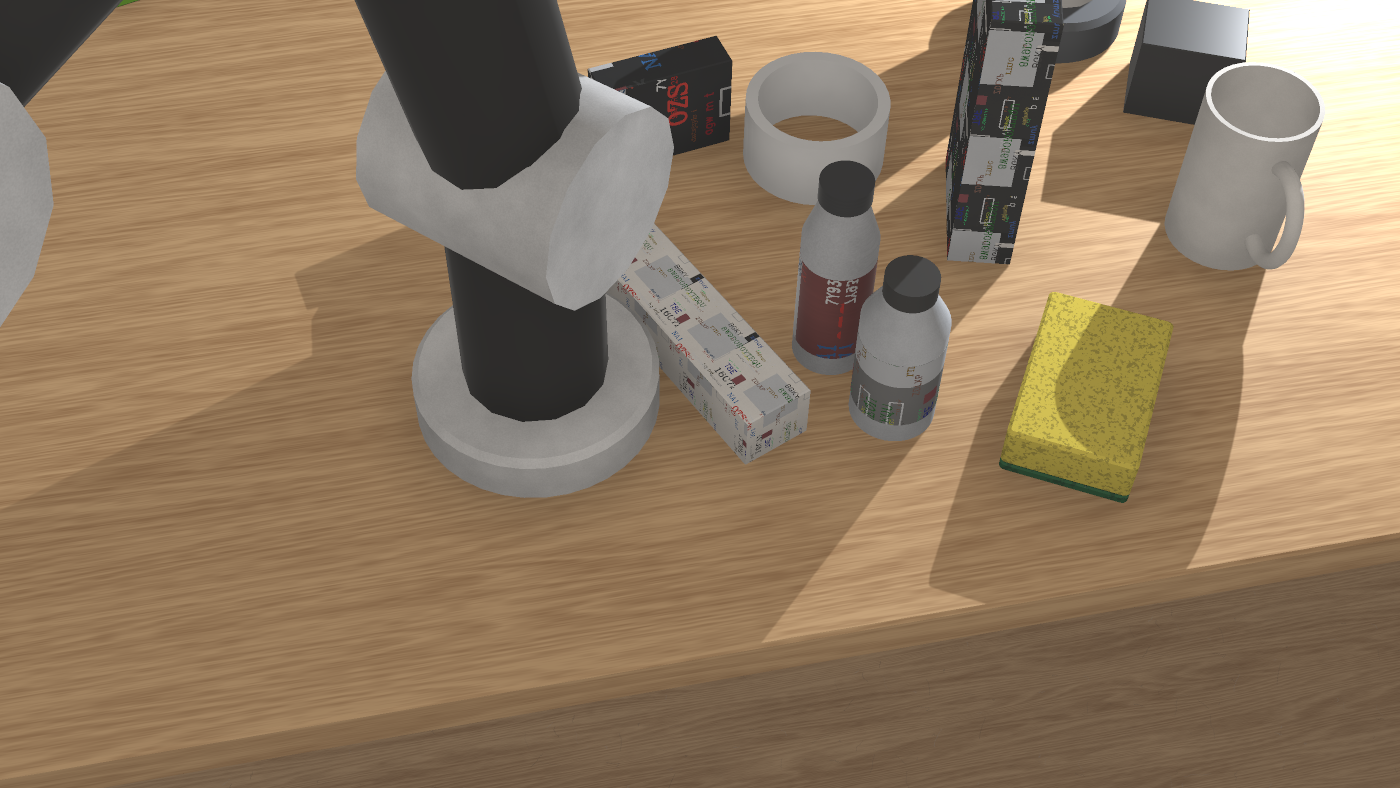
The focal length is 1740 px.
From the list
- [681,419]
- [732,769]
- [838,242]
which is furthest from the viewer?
[732,769]

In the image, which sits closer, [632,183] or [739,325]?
[632,183]

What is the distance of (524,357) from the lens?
35.91 inches

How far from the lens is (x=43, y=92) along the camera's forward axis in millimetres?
1165

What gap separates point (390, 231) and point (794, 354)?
0.880 ft

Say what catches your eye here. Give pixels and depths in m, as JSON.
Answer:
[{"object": "box", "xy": [713, 351], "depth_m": 0.983}]

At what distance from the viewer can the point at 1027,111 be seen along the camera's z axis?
3.219 feet

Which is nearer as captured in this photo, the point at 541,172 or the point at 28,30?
the point at 28,30

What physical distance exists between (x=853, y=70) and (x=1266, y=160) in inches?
10.45

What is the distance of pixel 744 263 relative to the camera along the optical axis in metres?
1.078

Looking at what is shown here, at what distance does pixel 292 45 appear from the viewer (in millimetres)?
1198

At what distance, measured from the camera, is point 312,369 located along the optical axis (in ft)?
3.348

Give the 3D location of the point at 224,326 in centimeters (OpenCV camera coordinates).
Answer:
(-28.4, -4.0, 104.0)

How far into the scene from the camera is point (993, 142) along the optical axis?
1.001m

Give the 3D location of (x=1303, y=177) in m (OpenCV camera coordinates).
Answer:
(0.392, -0.141, 1.132)

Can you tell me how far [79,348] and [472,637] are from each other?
1.030ft

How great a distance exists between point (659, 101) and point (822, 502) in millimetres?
290

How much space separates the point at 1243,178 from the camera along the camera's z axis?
1021mm
